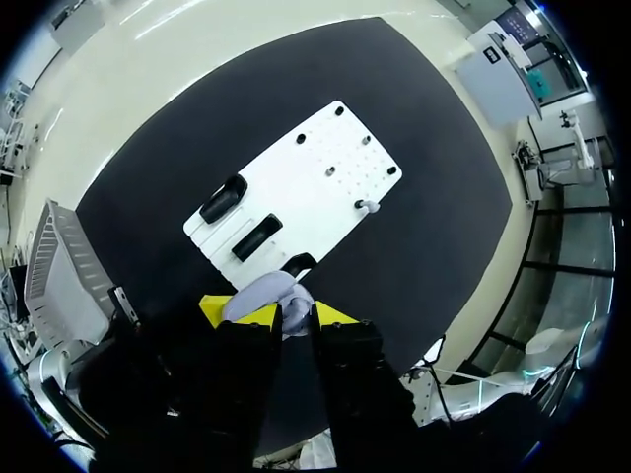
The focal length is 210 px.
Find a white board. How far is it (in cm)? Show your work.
Pixel: (290, 182)
Edge pixels: (255, 158), (335, 245)
Span in pixels = √((335 − 255)² + (245 − 158)²) = 118 px
True span ≈ 15.8 cm
Depth = focal length × true span ÷ span in pixels = 210 × 15.8 ÷ 118 = 28.1 cm
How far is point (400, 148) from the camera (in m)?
0.305
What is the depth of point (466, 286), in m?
0.338
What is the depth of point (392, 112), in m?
0.304
